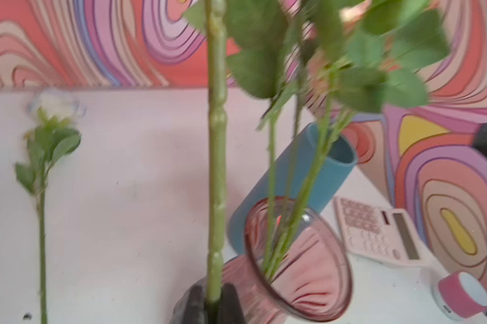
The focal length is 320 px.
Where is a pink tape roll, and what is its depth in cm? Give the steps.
Position in the image: (464, 295)
Edge pixels: (437, 304), (483, 287)
Span in pixels = √((483 − 437)² + (304 − 287)²) = 49 px
Real span ≈ 8.0 cm
Distance from the camera = focal length × real span ÷ span in pixels = 320 × 8.0 ÷ 49 = 52.2 cm
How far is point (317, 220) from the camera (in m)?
0.292
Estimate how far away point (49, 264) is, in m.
0.386
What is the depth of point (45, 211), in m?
0.428
